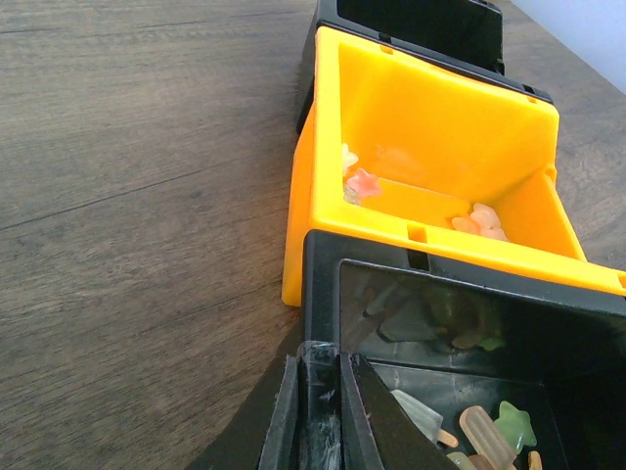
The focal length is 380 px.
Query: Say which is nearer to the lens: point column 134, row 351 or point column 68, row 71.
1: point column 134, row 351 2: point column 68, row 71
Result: 1: point column 134, row 351
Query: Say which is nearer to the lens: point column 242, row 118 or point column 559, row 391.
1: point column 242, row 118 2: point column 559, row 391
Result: 2: point column 559, row 391
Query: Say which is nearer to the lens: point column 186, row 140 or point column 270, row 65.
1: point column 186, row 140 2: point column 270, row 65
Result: 1: point column 186, row 140
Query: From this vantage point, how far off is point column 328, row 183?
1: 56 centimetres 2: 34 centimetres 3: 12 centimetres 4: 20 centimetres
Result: 3: 12 centimetres
